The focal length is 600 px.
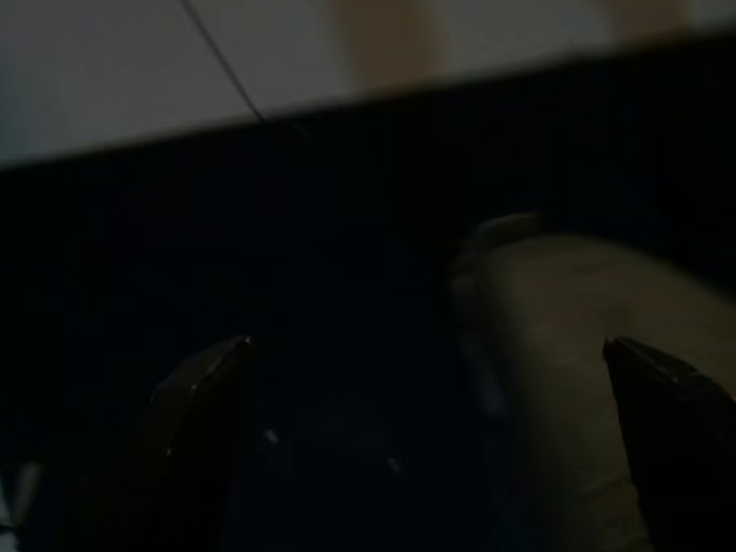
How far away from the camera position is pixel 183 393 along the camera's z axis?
0.08m

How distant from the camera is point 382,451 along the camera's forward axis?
1.372 feet

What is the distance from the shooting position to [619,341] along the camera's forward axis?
0.10 metres

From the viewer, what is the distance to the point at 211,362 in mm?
92

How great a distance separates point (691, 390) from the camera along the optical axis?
0.08m

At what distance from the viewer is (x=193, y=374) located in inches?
3.46
